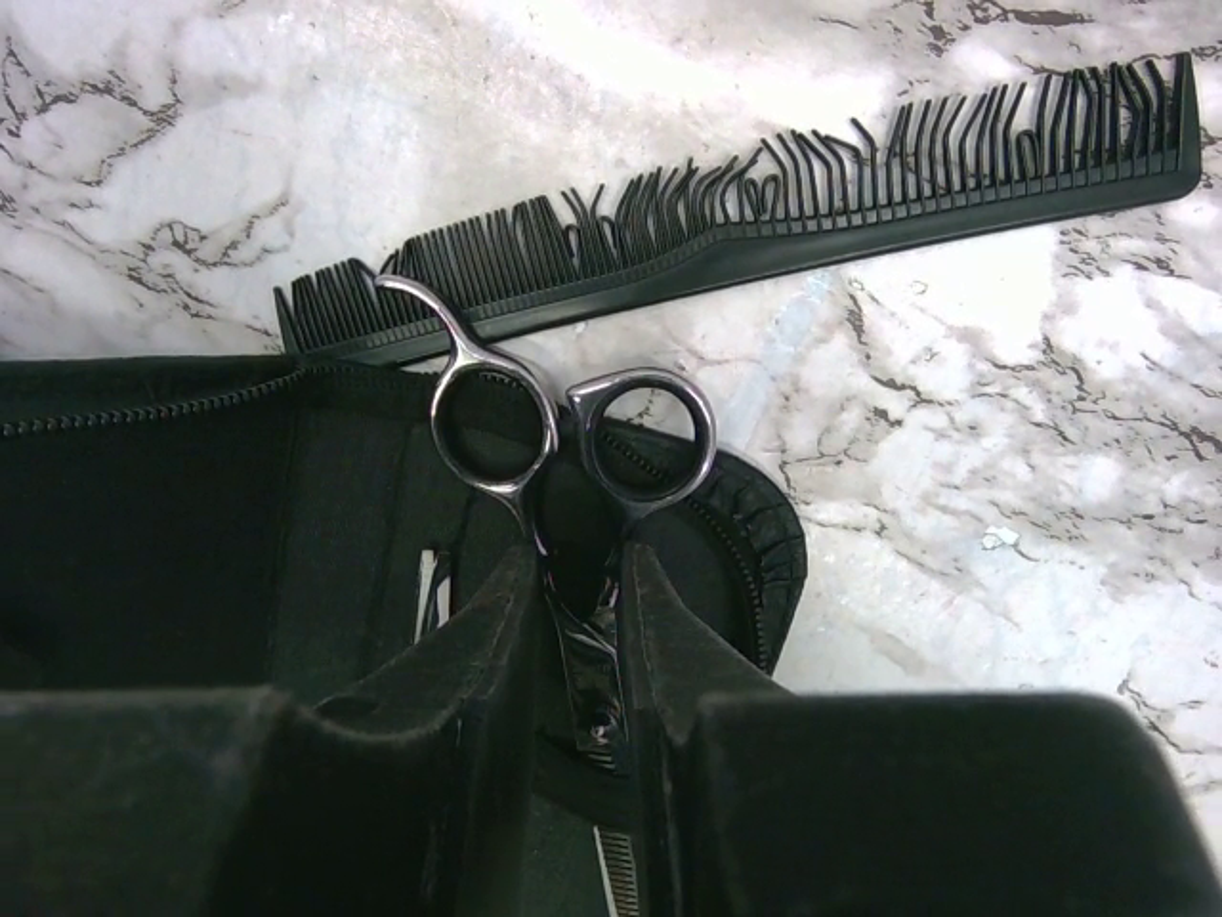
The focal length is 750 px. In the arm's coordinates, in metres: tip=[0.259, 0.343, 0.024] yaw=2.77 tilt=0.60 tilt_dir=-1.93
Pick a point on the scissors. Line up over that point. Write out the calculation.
Scissors: pixel (587, 635)
Spot straight below the gripper: (586, 554)
Gap right in the image ≈ -0.001 m
Gap up in the image ≈ -0.017 m
Image right, in the arm's axes = (cos(yaw), sin(yaw)) = (cos(2.77), sin(2.77)) = (-0.932, 0.363)
Image up, in the arm's axes = (-sin(yaw), cos(yaw)) = (-0.363, -0.932)
Move = gap right × image right + gap up × image up = -0.001 × (-0.932, 0.363) + (-0.017) × (-0.363, -0.932) = (0.007, 0.015) m
New position = tip + move = (0.259, 0.343) + (0.007, 0.015) = (0.266, 0.358) m
Length of the move = √(0.007² + 0.015²) = 0.017 m
Lined up before the move (within 0.02 m)? 0.017 < 0.02, so yes
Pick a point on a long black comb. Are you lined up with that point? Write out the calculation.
Long black comb: pixel (1110, 142)
Spot straight below the gripper: (586, 554)
Gap right in the image ≈ 0.096 m
Gap up in the image ≈ 0.077 m
Image right, in the arm's axes = (cos(yaw), sin(yaw)) = (cos(2.77), sin(2.77)) = (-0.932, 0.363)
Image up, in the arm's axes = (-sin(yaw), cos(yaw)) = (-0.363, -0.932)
Move = gap right × image right + gap up × image up = 0.096 × (-0.932, 0.363) + 0.077 × (-0.363, -0.932) = (-0.117, -0.037) m
New position = tip + move = (0.259, 0.343) + (-0.117, -0.037) = (0.142, 0.306) m
Length of the move = √((-0.117)² + (-0.037)²) = 0.123 m
Lined up (within 0.02 m)? 0.123 ≥ 0.02, so no
